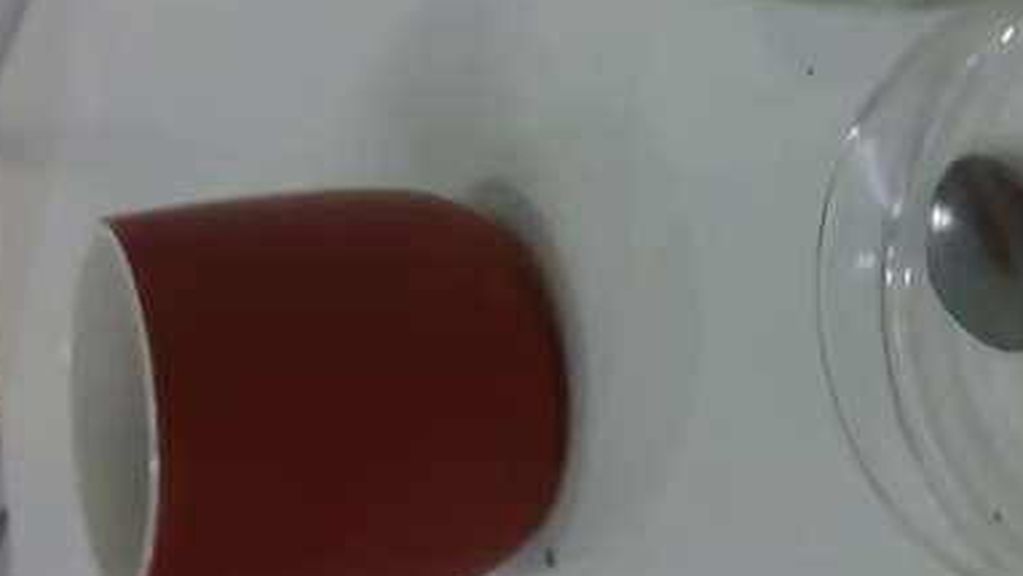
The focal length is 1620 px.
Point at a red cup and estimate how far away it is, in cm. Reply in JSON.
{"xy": [320, 389], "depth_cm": 31.5}
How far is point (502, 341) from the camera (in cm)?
33.7
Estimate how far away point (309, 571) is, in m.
0.33
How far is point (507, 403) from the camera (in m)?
0.34
